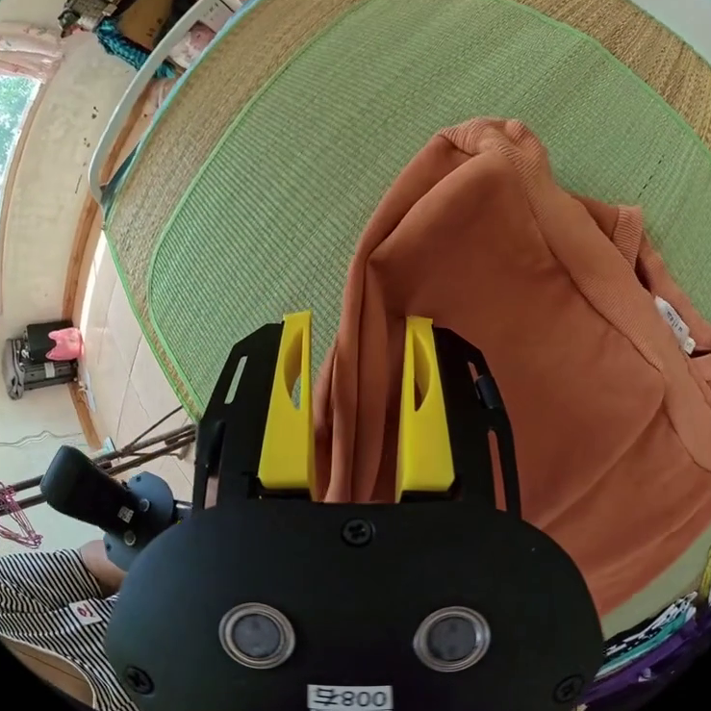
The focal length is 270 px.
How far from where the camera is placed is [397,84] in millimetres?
183

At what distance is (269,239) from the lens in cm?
25.9

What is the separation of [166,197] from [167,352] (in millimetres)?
246

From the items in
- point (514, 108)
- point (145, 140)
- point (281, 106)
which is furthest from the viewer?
point (145, 140)

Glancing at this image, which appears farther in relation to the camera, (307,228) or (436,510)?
(307,228)

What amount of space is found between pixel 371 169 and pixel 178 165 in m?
0.339

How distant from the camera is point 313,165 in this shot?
0.757 feet

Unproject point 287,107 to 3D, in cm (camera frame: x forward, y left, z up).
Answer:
(22.9, 8.5, 29.5)

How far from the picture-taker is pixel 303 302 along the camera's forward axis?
0.253 metres

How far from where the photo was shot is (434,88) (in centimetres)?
17.2

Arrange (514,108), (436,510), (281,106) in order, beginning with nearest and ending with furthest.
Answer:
1. (436,510)
2. (514,108)
3. (281,106)

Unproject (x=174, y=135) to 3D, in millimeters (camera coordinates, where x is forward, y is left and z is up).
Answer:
(303, 324, 374)

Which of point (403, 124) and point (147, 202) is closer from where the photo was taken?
point (403, 124)

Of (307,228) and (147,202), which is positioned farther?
(147,202)

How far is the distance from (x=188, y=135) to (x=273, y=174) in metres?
0.243

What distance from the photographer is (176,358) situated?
325 millimetres

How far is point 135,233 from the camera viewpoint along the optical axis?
1.167 feet

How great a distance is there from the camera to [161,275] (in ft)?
1.075

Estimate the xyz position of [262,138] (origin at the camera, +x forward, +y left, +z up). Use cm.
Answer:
(24.6, 11.6, 25.9)

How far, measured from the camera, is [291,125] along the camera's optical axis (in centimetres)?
23.2

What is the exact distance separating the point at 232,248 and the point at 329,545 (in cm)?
31.3

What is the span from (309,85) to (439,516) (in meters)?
0.398

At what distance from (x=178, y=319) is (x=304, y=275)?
205mm
